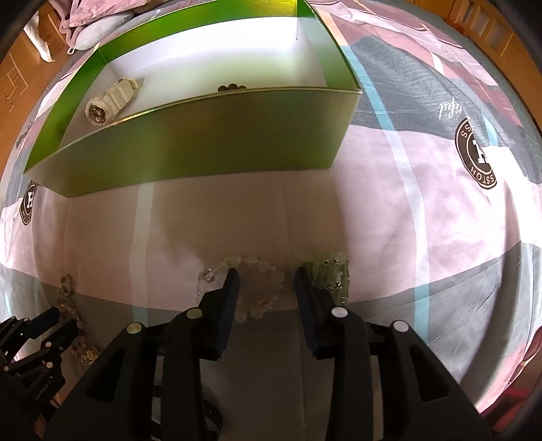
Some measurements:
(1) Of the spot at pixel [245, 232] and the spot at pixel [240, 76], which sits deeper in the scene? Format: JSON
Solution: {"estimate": "spot at pixel [240, 76]"}
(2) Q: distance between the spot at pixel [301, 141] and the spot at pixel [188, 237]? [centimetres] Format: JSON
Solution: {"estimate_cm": 9.6}
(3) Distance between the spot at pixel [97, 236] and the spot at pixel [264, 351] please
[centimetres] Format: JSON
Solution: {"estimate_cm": 16.6}
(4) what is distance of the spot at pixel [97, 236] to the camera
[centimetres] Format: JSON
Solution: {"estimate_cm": 14.0}
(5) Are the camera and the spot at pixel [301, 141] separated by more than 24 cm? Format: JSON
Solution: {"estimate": false}
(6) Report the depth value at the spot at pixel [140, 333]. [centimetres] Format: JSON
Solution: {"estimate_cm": 6.1}
